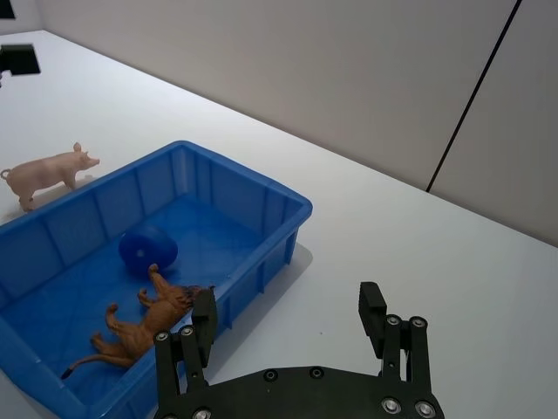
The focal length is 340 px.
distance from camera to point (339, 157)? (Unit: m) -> It's roughly 0.529 meters from the lens.
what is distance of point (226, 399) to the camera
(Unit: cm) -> Point (226, 399) sits about 10.4 centimeters away.
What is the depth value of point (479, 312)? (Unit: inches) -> 13.3 inches.
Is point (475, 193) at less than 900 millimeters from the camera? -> yes
